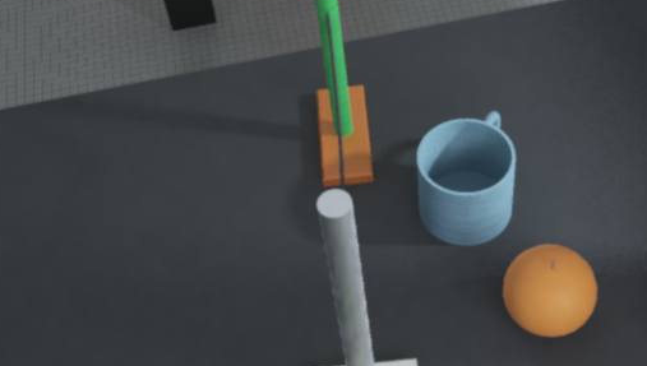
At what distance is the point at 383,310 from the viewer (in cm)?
97.3

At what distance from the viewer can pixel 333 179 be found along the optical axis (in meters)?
1.056

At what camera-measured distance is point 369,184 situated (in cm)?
106.4

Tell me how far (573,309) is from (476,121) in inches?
8.23

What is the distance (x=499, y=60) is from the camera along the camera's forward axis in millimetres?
1149

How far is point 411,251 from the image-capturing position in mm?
1009

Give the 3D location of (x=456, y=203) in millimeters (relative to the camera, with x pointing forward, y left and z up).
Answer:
(954, -122, -19)

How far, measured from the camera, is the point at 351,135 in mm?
1085

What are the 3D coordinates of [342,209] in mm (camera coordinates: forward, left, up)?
(619, -11, -16)

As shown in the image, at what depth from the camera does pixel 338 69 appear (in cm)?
100.5

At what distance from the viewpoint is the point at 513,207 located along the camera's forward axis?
1028mm

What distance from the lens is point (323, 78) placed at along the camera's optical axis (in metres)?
1.159

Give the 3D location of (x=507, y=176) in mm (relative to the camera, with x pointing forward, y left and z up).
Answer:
(949, -169, 6)
